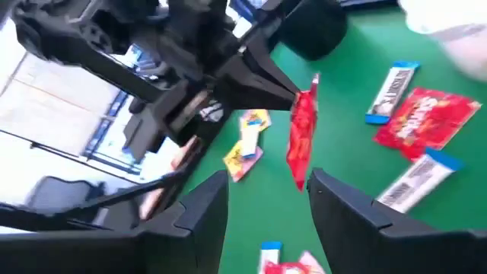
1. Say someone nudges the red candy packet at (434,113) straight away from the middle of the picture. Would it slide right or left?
right
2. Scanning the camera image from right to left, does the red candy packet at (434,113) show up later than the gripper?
no
